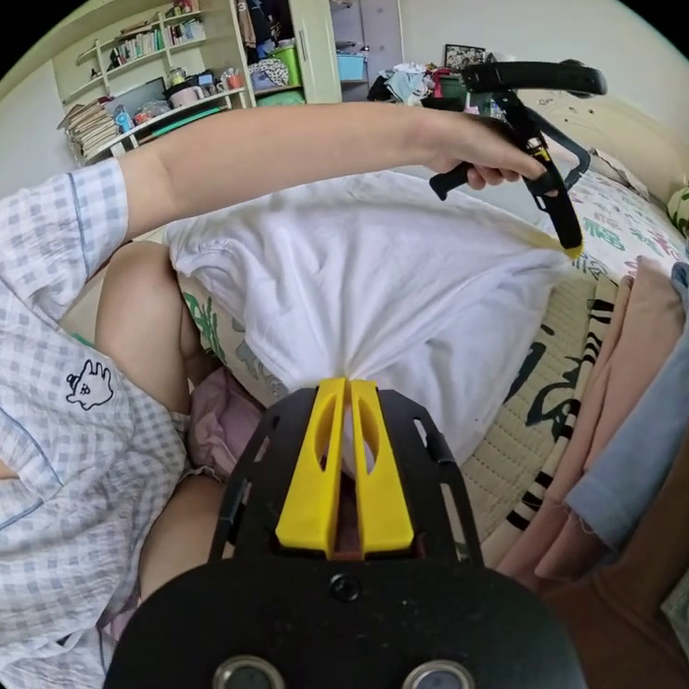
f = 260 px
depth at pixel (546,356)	22 cm
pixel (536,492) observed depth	15 cm
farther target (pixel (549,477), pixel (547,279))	pixel (547,279)
